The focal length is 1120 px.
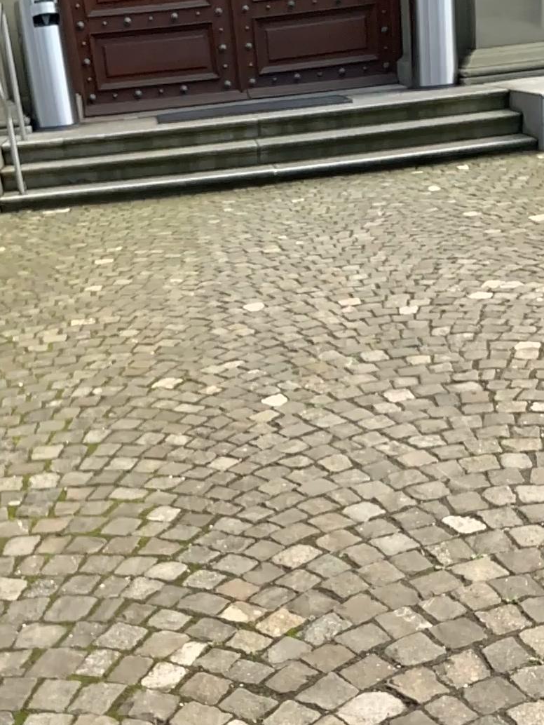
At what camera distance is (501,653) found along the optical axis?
7.08ft

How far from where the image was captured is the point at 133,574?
262cm

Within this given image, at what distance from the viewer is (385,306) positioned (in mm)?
4573

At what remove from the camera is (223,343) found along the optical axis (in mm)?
4288

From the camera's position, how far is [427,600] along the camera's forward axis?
2375 millimetres

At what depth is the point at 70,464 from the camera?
330 centimetres

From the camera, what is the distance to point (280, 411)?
354cm

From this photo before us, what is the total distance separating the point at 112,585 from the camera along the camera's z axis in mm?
2581

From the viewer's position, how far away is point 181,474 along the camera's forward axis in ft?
10.3
